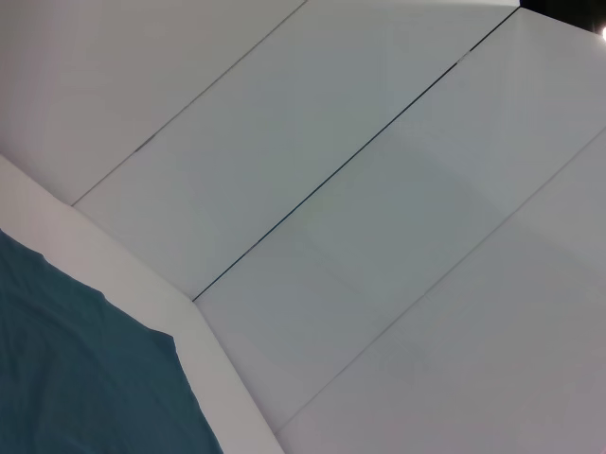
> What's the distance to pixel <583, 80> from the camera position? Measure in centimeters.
115.4 cm.
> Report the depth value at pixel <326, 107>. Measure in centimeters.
120.2 cm.
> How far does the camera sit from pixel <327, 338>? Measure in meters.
1.136 m.
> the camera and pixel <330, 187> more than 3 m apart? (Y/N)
N.
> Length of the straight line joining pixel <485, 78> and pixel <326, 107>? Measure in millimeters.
360 mm.
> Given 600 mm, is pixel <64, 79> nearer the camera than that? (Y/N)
N.
